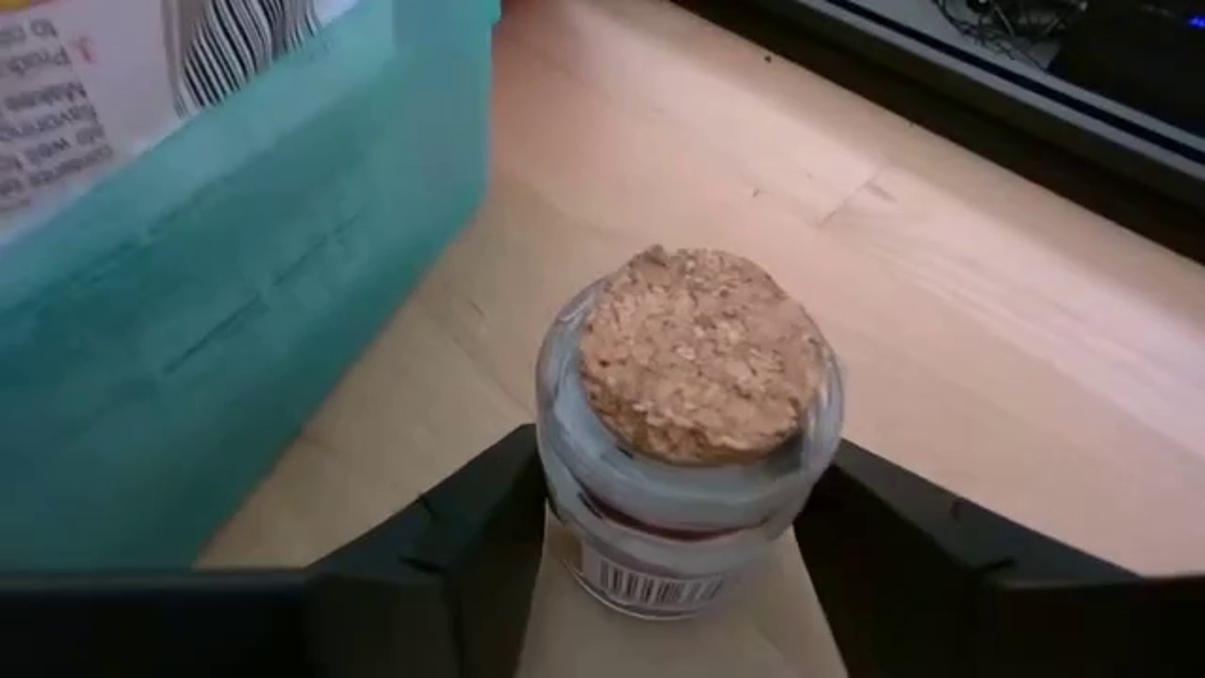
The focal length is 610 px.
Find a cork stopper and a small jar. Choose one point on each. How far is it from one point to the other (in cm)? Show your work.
Cork stopper: at (701, 366), depth ≈ 6.9 cm
Small jar: at (667, 528), depth ≈ 7.3 cm
Offset across the image ≈ 2.0 cm
Depth offset = 7.3 − 6.9 = 0.4 cm
Total distance = √(offset across the image² + depth offset²) = √(2.0² + 0.4²) = 2.0 cm
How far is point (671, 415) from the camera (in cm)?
6.2
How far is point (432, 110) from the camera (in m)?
0.122
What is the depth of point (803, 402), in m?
0.064
